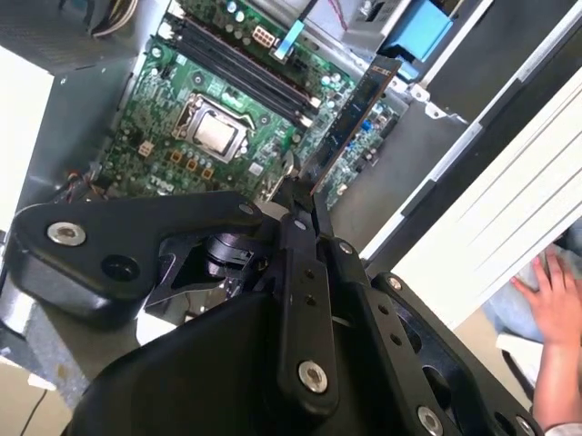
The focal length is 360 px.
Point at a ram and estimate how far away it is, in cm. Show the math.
Location: (350, 118)
Endpoints: (309, 179), (389, 58)
Size in pixels = √((389 - 309)² + (179 - 58)²) = 145 px
Actual size ≈ 6.0 cm
Distance = focal length × actual size / size in pixels = 360 × 6.0 / 145 = 14.9 cm
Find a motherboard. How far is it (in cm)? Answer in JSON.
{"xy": [155, 155], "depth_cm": 38.6}
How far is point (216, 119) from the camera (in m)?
0.365
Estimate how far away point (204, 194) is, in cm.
10.6
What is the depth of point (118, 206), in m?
0.083
